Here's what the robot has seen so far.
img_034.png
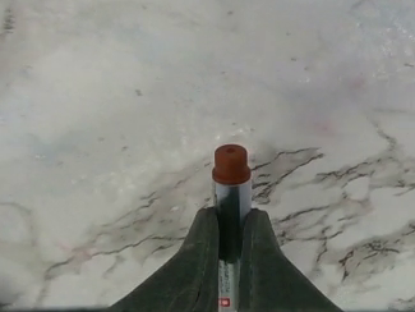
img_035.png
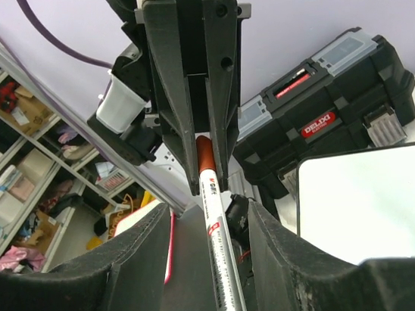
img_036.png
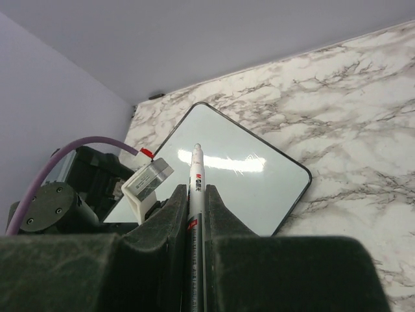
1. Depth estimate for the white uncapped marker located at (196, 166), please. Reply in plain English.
The camera is separated from the white uncapped marker located at (196, 166) by 16.2 cm.
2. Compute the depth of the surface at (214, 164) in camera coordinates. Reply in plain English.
From where the picture was taken, the surface at (214, 164) is about 53.4 cm away.
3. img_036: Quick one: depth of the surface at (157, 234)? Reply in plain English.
The surface at (157, 234) lies at roughly 7.7 cm from the camera.
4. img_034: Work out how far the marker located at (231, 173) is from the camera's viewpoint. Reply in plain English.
The camera depth at the marker located at (231, 173) is 13.1 cm.
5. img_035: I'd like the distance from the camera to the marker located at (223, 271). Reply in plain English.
The camera depth at the marker located at (223, 271) is 11.5 cm.
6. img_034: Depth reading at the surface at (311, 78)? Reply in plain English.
The distance from the camera to the surface at (311, 78) comes out to 17.3 cm.
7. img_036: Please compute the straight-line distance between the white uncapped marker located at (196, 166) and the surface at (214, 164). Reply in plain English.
A straight line from the white uncapped marker located at (196, 166) to the surface at (214, 164) would be 37.3 cm long.
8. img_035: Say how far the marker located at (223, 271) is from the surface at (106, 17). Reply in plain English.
The real-world distance between the marker located at (223, 271) and the surface at (106, 17) is approximately 73.1 cm.
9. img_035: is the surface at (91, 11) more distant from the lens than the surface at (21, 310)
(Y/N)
Y
